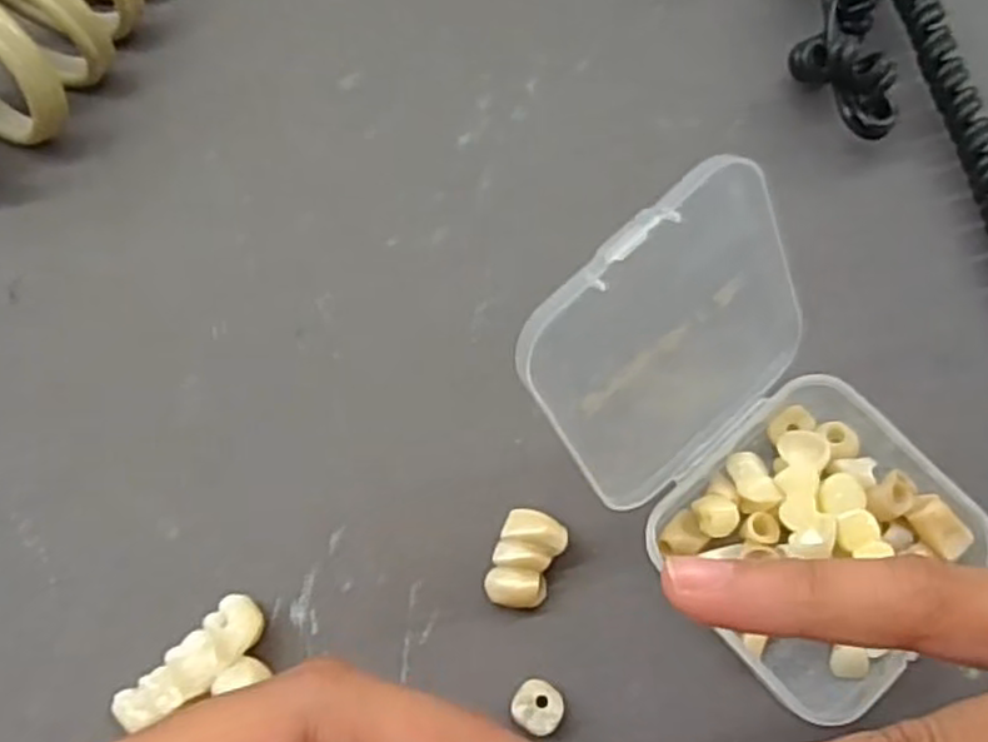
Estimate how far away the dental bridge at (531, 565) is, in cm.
19.2
